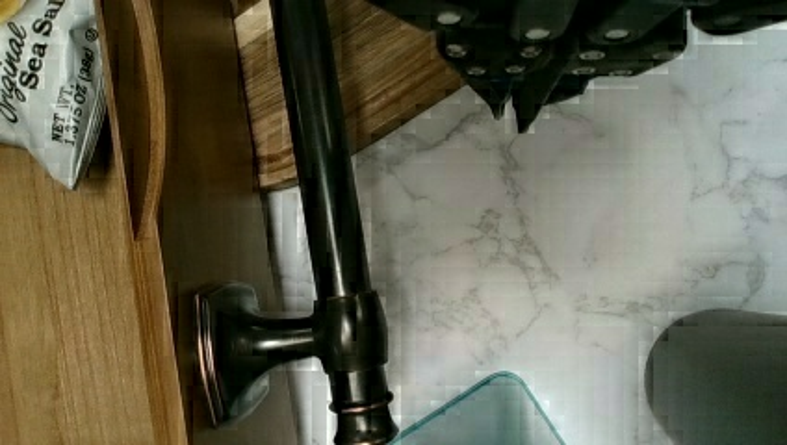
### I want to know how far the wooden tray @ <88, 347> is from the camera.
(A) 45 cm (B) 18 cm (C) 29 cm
C

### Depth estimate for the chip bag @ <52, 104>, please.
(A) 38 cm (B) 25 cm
B

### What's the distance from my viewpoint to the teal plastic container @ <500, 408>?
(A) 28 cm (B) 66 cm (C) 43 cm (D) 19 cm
A

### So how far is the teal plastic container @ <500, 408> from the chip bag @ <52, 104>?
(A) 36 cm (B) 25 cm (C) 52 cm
B

